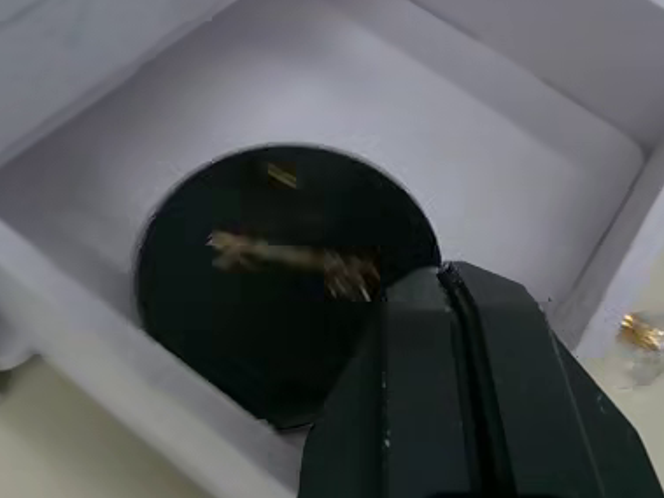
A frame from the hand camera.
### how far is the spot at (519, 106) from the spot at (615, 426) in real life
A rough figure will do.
about 5 inches

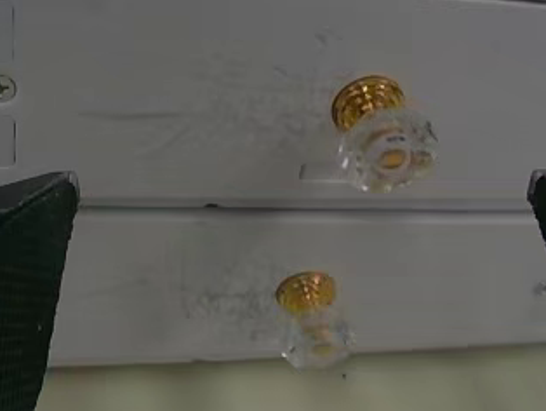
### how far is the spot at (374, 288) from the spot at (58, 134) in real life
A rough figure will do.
about 3 inches

